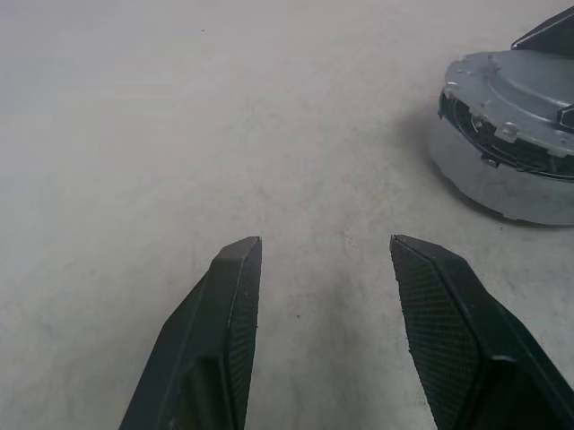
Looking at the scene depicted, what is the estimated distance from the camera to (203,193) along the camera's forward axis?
0.17m

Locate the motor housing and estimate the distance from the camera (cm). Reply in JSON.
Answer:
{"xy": [503, 179], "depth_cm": 13.6}

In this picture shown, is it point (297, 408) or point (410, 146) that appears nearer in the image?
point (297, 408)

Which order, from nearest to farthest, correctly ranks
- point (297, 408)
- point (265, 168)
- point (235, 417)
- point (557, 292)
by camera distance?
point (235, 417) → point (297, 408) → point (557, 292) → point (265, 168)

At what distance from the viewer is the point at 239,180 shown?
0.554 ft

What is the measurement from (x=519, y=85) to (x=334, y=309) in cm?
11.4

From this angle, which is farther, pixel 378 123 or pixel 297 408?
pixel 378 123

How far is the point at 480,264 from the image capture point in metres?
0.14

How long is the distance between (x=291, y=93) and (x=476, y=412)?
0.19 meters

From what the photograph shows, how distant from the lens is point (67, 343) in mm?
120

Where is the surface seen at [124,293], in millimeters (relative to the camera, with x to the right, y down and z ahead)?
(-61, 29, 132)

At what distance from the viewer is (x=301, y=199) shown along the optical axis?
15.8 centimetres

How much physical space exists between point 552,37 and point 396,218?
10.6 centimetres

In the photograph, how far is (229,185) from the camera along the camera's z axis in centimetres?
16.7

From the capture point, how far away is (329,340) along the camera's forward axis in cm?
11.6

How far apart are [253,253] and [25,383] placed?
0.09m

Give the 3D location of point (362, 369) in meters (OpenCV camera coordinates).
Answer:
(0.024, 0.048, 0.110)

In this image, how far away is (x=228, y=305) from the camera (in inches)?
2.66
